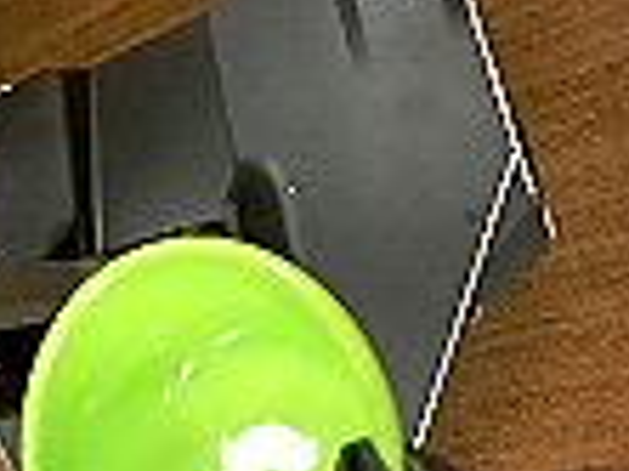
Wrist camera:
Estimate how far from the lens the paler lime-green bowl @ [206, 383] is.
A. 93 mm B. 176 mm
B
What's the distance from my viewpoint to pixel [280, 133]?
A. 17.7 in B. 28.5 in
A
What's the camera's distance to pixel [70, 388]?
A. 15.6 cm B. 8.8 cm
A
